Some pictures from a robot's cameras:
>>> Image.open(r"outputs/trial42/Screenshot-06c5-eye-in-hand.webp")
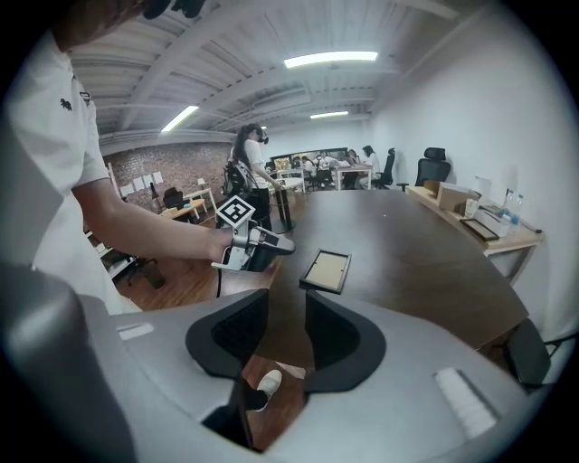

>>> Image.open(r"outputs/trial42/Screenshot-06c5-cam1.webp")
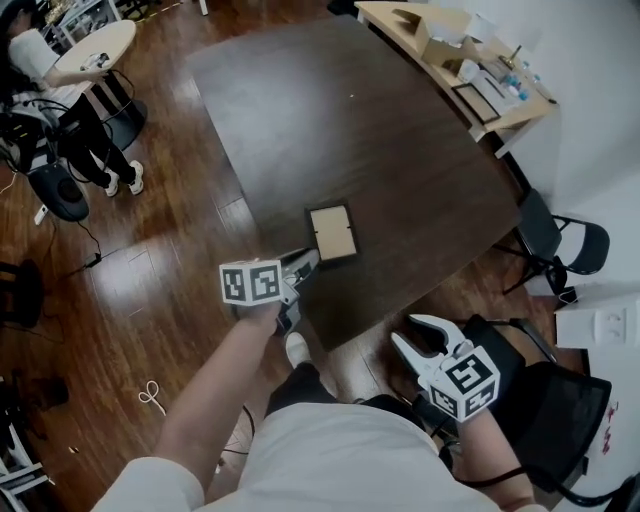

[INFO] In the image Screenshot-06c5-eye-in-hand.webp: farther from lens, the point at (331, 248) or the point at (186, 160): the point at (186, 160)
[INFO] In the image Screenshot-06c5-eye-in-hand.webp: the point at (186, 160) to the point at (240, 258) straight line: 4.3 m
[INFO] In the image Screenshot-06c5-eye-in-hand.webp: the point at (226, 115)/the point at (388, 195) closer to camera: the point at (388, 195)
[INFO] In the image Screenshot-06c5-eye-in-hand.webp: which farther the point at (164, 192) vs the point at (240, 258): the point at (164, 192)
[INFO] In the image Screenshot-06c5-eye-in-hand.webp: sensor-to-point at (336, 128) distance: 4.0 m
